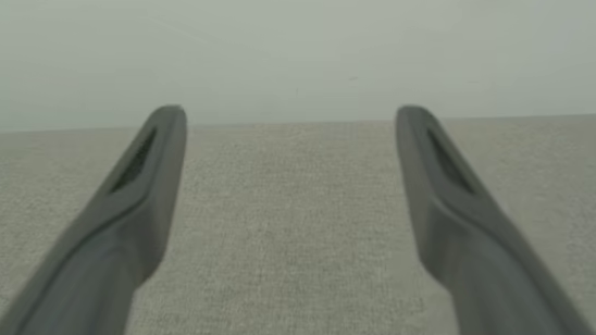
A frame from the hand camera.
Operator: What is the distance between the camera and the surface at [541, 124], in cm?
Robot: Somewhere near 47 centimeters.
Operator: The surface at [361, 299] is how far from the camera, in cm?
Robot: Estimated at 30 centimeters.
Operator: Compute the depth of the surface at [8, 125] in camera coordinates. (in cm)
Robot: Maybe 73 centimeters.
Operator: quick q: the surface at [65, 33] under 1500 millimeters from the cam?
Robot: yes
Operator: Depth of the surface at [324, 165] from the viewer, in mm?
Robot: It's about 421 millimeters away.
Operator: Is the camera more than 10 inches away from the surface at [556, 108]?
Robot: yes
